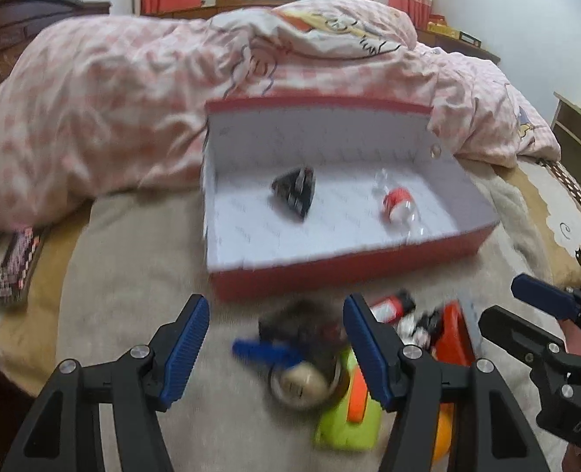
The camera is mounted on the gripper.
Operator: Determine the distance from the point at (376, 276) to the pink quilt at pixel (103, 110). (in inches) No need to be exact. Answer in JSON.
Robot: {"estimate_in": 13}
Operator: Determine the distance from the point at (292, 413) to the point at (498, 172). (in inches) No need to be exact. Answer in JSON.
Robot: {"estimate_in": 22}
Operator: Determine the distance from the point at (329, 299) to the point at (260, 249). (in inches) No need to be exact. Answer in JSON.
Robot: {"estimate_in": 3}
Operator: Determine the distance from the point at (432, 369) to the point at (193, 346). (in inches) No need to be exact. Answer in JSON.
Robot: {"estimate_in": 3}
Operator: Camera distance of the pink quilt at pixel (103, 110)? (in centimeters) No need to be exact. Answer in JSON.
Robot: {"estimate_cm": 22}
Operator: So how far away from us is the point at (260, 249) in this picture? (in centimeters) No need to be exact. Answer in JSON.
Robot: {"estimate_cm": 23}
